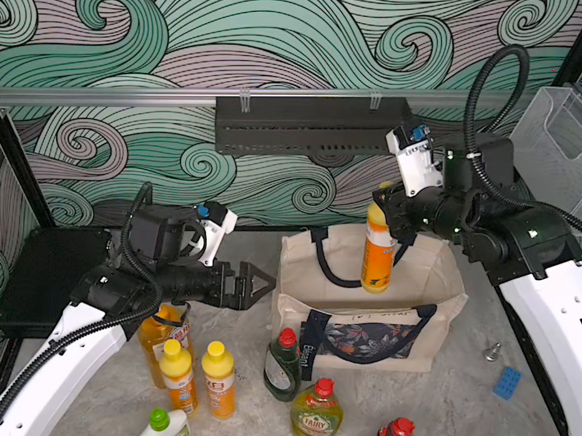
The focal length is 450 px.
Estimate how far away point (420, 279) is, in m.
0.942
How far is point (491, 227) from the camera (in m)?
0.458
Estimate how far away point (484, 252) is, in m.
0.460
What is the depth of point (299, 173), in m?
1.140
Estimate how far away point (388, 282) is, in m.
0.821
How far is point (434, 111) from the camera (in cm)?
101.7
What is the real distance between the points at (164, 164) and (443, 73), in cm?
65.6
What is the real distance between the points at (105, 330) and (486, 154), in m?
0.437
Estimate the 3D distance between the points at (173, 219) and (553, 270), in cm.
40.9
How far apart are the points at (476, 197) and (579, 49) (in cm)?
65.8
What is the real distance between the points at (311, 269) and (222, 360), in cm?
31.3
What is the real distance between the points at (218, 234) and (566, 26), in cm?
80.7
